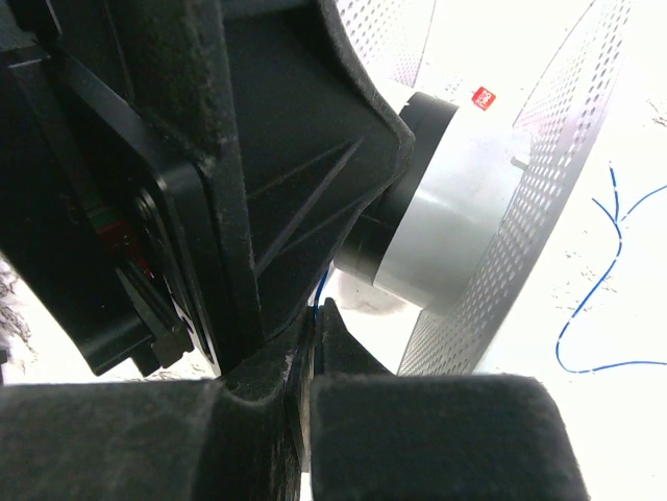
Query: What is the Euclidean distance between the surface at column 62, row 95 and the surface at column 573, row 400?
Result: 0.308 m.
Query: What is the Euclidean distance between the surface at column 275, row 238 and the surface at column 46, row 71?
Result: 0.050 m.
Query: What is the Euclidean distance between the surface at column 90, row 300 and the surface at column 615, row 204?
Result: 0.296 m.
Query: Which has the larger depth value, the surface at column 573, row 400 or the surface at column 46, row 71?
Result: The surface at column 573, row 400.
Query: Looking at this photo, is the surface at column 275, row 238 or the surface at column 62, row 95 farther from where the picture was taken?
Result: The surface at column 275, row 238.
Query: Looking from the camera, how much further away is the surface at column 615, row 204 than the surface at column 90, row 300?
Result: 0.168 m.
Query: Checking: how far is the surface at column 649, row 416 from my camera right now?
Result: 0.261 m.
